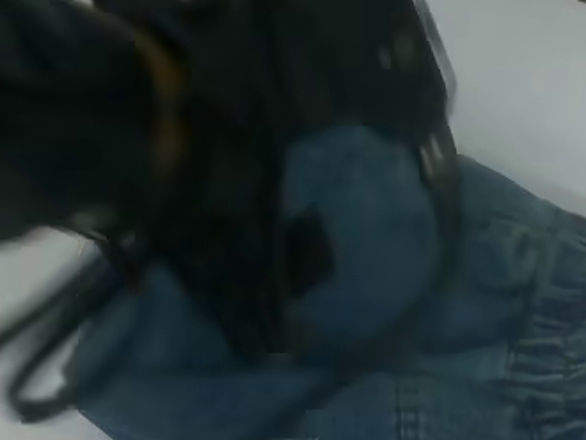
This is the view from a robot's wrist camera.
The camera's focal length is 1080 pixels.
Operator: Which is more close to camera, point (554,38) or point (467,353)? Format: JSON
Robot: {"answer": "point (467,353)"}
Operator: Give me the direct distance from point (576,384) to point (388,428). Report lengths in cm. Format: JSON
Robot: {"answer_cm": 9}
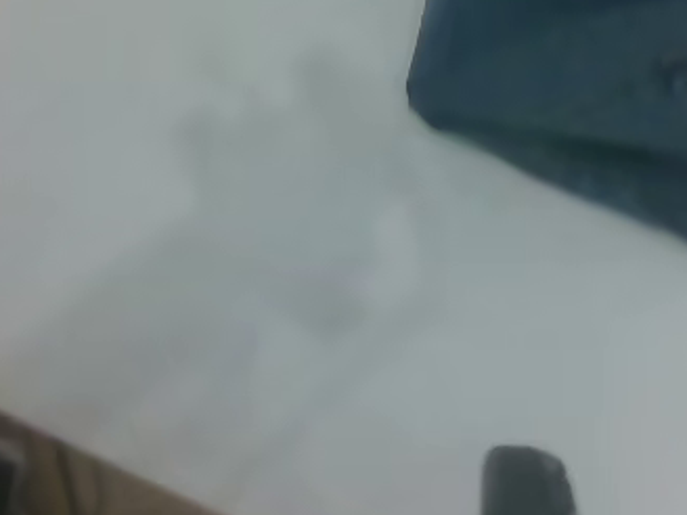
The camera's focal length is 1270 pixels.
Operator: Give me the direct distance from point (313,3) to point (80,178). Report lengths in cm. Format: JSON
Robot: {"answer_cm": 17}
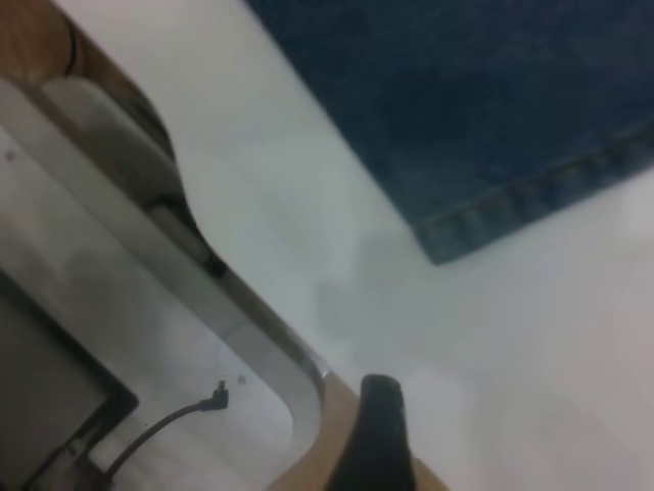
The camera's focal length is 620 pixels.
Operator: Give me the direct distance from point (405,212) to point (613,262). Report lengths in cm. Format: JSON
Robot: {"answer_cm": 9}
